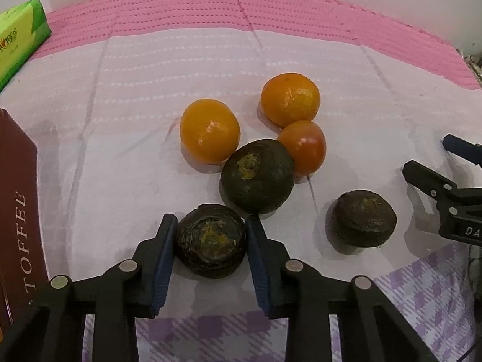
**how wide the dark fruit at x=209, y=242 is? No need to be exact. Spell it out.**
three centimetres

**What's the camera depth reading for the dark fruit at x=209, y=242? No need to be exact. Spell it out.**
ten centimetres

